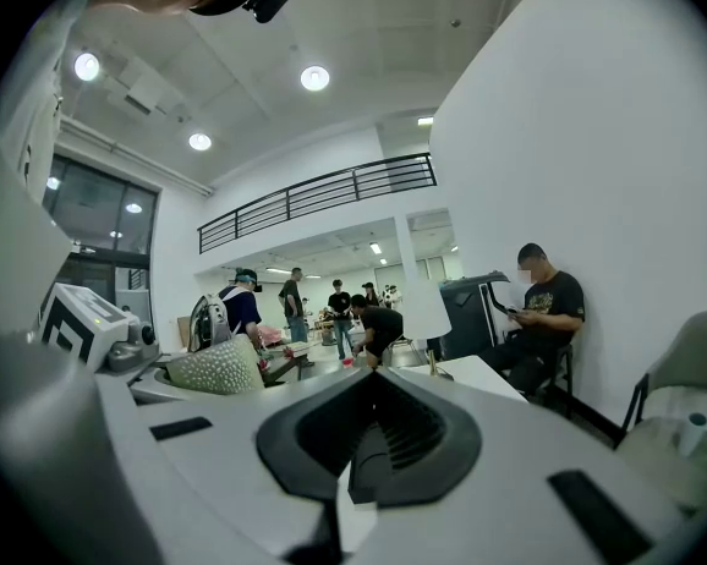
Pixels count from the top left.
Between the surface at column 525, row 202 and the surface at column 486, row 236, what's the distance? [cm]
approximately 76cm
Between the surface at column 409, row 219 and the surface at column 472, row 300, what's the distance? [cm]
approximately 241cm
Between the surface at column 274, row 246 and the surface at column 414, row 198, what's the distance? [cm]
approximately 285cm
which of the surface at column 414, row 198 and the surface at column 345, row 349 does the camera see from farther away
the surface at column 345, row 349
